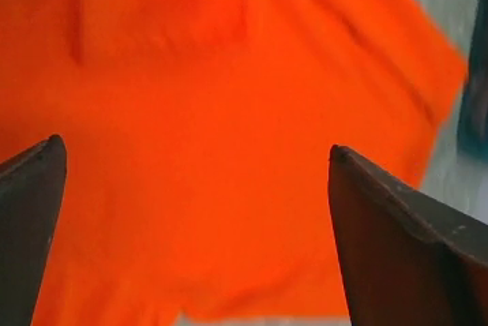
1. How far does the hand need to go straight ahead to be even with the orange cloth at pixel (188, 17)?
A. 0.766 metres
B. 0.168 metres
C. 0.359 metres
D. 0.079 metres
B
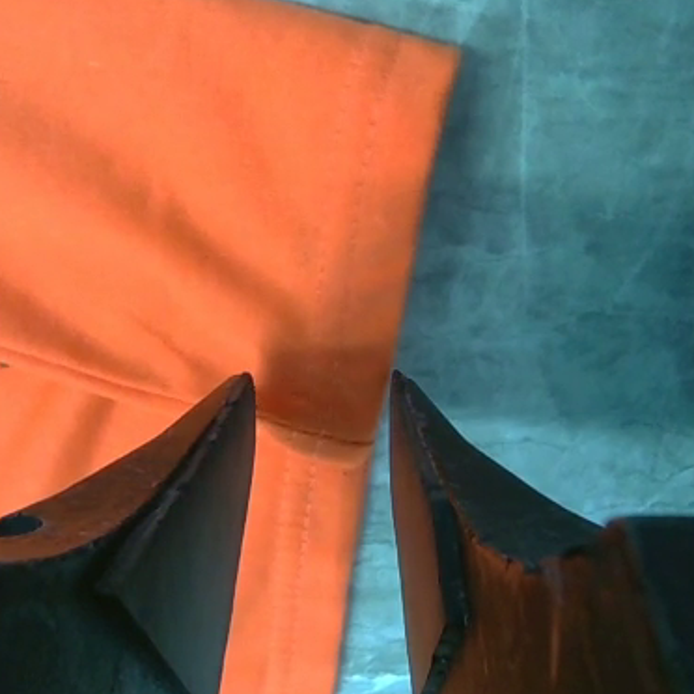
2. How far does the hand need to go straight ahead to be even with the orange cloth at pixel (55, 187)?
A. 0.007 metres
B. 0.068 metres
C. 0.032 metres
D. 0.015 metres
C
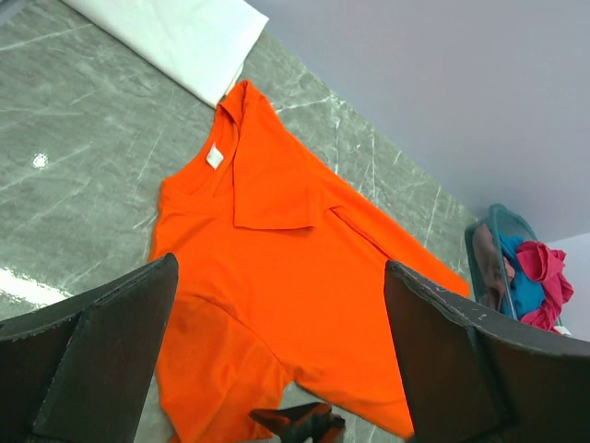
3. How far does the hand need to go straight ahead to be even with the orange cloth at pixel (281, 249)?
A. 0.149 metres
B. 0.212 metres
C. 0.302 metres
B
